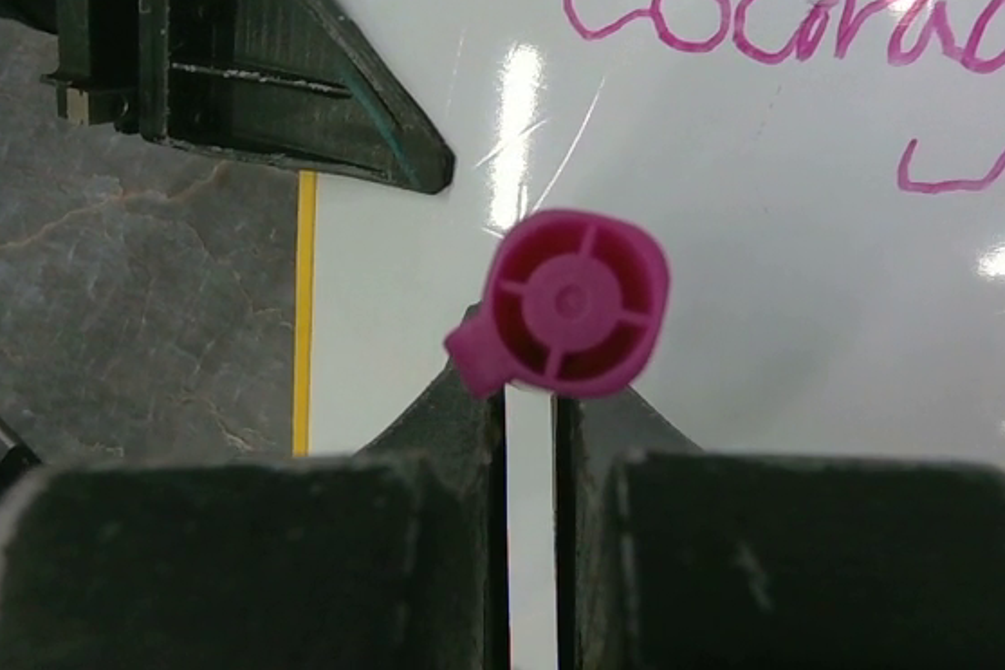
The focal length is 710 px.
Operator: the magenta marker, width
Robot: 1.8 centimeters
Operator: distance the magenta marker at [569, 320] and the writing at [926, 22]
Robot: 12.9 centimeters
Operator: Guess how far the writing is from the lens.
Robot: 15.2 centimeters
